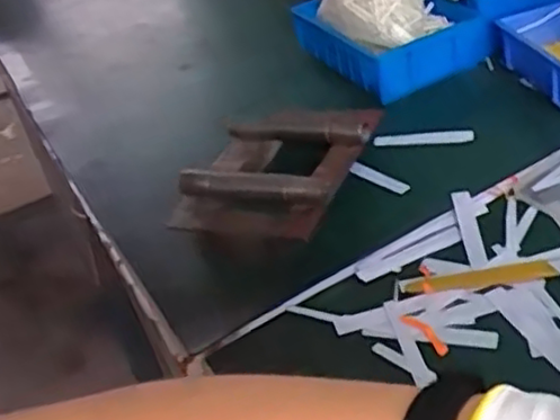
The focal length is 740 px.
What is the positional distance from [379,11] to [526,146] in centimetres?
24.8

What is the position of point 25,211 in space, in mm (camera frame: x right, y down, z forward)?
(-600, -5, 1894)

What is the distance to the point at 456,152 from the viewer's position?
0.69 meters

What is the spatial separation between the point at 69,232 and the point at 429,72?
1.31m

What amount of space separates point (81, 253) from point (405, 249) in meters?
1.51

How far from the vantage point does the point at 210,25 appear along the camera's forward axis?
1.09 meters

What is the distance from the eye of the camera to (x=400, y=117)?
2.442 ft

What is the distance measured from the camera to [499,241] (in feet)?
1.96

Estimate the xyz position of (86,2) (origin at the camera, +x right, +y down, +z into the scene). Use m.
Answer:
(-0.331, -0.360, 1.307)

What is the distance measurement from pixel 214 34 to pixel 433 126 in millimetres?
461

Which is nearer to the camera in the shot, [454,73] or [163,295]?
[163,295]

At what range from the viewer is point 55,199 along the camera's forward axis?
6.197 ft

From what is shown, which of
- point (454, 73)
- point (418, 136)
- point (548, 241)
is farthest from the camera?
point (454, 73)

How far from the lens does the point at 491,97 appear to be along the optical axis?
755mm

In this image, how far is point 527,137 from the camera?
685 mm

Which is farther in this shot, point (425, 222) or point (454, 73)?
point (454, 73)

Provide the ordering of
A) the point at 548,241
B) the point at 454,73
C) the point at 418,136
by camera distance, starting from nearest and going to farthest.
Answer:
the point at 548,241, the point at 418,136, the point at 454,73

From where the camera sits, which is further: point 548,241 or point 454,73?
point 454,73

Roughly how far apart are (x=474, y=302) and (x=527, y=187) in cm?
14.3

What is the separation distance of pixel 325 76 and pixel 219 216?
16.39 inches

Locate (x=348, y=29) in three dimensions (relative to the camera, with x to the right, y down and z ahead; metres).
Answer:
(0.078, -0.208, 0.833)

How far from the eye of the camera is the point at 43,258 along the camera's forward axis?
2.00m

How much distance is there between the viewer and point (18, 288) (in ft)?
6.77
